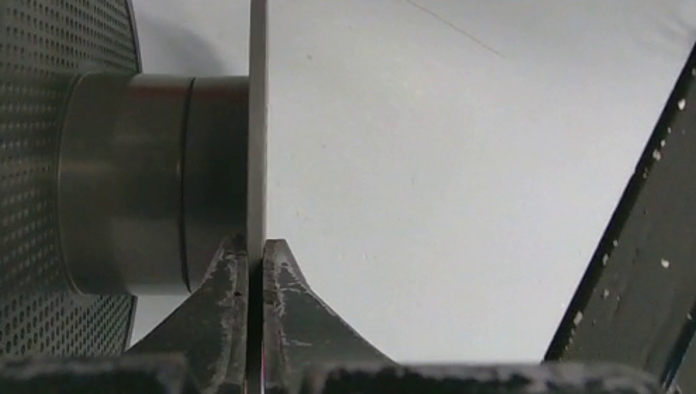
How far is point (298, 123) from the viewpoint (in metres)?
0.335

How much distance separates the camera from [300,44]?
0.335 metres

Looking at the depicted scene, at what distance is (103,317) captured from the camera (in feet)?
0.693

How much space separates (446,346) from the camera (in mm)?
348

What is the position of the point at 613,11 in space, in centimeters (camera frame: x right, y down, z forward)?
(15.0, -10.6, 36.4)

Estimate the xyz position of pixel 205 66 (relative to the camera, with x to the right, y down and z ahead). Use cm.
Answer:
(-7.9, -7.2, 32.7)

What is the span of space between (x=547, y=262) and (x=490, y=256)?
0.033 meters

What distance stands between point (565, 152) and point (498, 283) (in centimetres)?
8.3

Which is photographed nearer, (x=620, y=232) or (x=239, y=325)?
(x=239, y=325)

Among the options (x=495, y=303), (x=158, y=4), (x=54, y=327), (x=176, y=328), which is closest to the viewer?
(x=176, y=328)

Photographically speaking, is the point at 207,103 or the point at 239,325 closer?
the point at 239,325

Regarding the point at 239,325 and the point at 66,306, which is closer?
the point at 239,325

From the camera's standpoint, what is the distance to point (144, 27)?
1.054 ft

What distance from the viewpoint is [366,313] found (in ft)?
1.118

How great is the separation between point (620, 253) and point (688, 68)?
114 mm

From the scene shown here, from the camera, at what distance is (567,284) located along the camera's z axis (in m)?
0.359

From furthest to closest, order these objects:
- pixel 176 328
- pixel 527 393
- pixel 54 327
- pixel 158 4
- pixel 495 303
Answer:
pixel 495 303
pixel 158 4
pixel 54 327
pixel 176 328
pixel 527 393

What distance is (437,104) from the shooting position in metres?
0.347

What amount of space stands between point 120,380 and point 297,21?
1.054 feet

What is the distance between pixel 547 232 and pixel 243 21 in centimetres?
20.7

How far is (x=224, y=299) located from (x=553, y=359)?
0.299 meters

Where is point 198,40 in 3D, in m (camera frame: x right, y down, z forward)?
(-0.083, -0.087, 0.326)

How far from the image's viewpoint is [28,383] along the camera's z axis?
1.25 inches
